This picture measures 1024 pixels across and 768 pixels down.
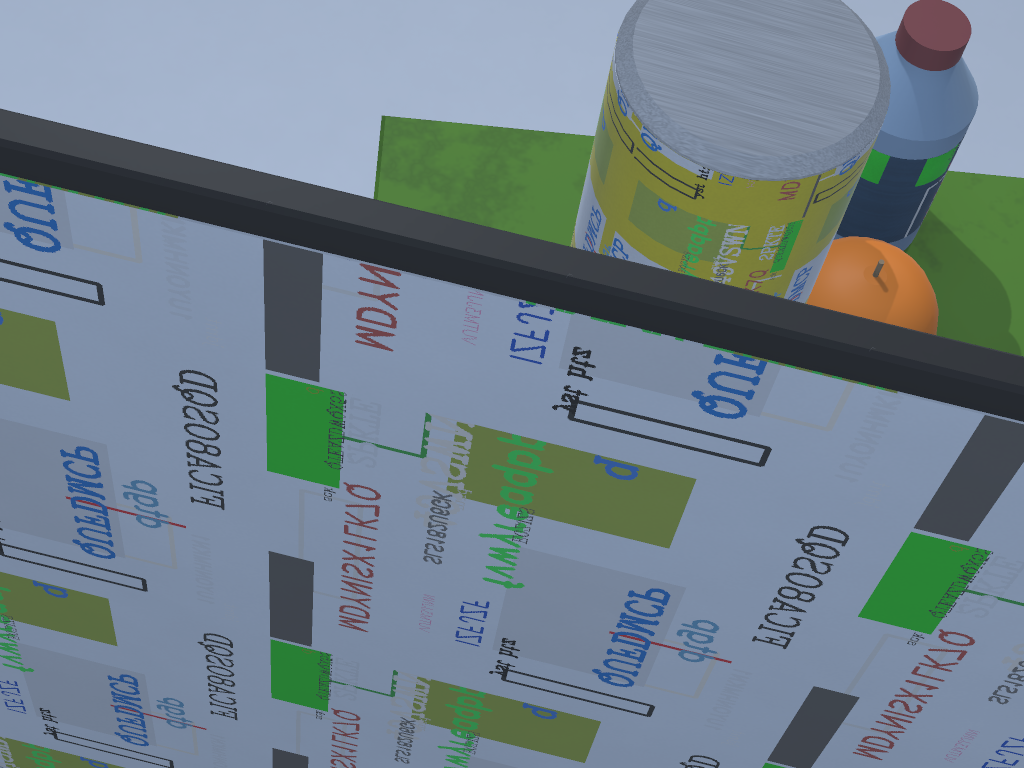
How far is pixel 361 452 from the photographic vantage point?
0.390 metres

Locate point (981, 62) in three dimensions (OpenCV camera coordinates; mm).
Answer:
(558, -382, 2215)

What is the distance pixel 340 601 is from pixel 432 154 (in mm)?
486

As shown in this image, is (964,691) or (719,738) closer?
(964,691)

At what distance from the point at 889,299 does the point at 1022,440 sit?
48.6 cm

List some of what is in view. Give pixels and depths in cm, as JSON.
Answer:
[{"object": "can", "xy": [733, 139], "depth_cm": 47.5}]

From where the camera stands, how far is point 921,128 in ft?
2.698

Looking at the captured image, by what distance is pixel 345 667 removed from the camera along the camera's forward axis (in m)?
0.488

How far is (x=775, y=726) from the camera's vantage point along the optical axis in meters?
0.459

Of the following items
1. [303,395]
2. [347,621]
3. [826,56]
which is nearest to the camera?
[303,395]

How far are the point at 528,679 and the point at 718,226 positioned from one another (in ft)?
0.422

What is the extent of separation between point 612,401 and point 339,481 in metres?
0.078

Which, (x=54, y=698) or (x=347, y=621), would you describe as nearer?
(x=347, y=621)

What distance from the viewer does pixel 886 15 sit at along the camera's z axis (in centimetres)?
223.9

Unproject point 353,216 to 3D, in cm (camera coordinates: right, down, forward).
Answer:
(-2.8, -2.9, 32.6)

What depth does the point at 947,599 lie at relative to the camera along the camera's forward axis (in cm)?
38.7

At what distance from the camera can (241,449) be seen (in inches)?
15.75

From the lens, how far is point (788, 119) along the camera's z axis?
0.480 m
